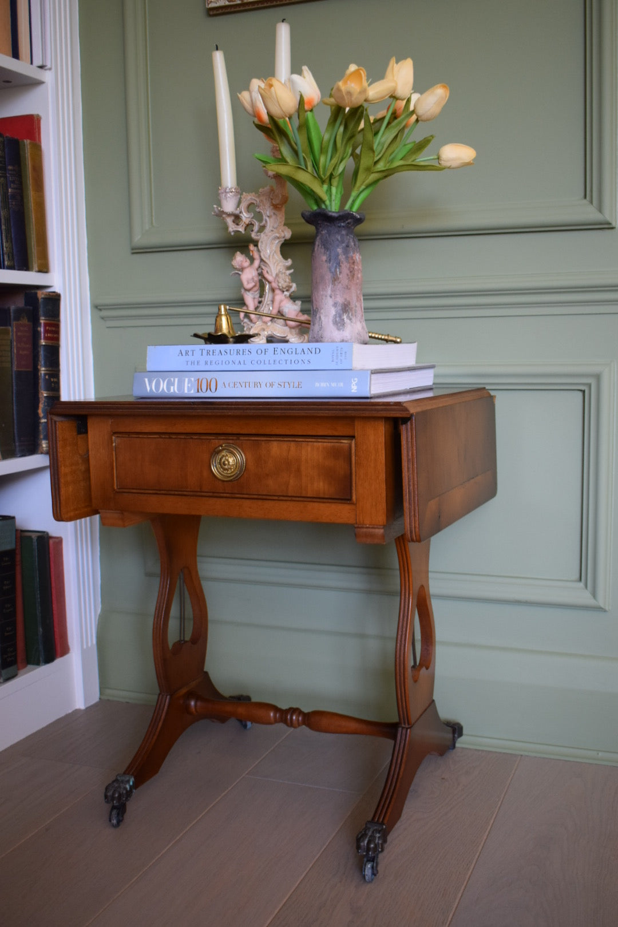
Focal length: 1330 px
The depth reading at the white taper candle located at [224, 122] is 1.9 metres.
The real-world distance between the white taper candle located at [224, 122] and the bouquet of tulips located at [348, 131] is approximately 0.2 metres.
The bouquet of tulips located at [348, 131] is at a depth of 1.8 metres.
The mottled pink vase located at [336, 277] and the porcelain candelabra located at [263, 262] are 0.2 metres apart.
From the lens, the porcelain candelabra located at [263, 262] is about 1.9 metres away.
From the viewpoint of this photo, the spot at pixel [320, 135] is 1.8 metres away.
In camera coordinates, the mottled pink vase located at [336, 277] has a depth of 1.8 metres.
